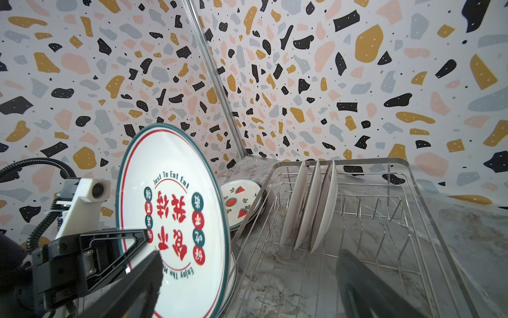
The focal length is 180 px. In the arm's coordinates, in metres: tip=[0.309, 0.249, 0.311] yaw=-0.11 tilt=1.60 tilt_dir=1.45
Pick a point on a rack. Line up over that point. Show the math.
Rack: at (369, 163)
Where the gripper would land: below the picture
Error right in the picture ≈ 0.242 m
Error up in the picture ≈ 0.299 m
Picture right, in the arm's axes = (cos(yaw), sin(yaw)) = (cos(-0.11), sin(-0.11)) = (0.994, -0.110)
Picture up, in the arm's axes = (-sin(yaw), cos(yaw)) = (0.110, 0.994)
Move = error right × picture right + error up × picture up = 0.242 × (0.994, -0.110) + 0.299 × (0.110, 0.994) = (0.273, 0.271) m
Goal = tip + move = (0.309, 0.249) + (0.273, 0.271) = (0.582, 0.520) m
Length of the move = √(0.273² + 0.271²) = 0.385 m
Already lined up (within 0.02 m)? 0.385 ≥ 0.02, so no
